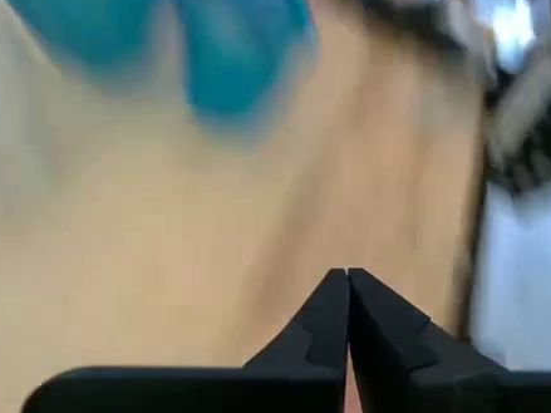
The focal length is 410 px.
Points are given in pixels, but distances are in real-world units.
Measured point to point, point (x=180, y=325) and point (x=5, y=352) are twelve centimetres apart.
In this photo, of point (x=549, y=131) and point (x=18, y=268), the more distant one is point (x=549, y=131).
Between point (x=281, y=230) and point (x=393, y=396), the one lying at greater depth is point (x=281, y=230).
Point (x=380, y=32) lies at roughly fifty-five centimetres from the camera.
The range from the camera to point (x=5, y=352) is thirty-one centimetres.
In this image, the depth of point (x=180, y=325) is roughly thirty-five centimetres.
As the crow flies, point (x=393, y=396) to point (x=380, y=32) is fifty-seven centimetres.
